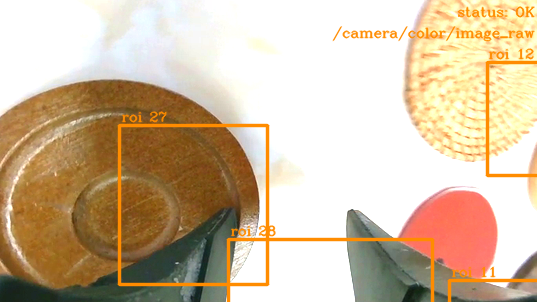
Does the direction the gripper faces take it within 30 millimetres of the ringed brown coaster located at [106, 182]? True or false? False
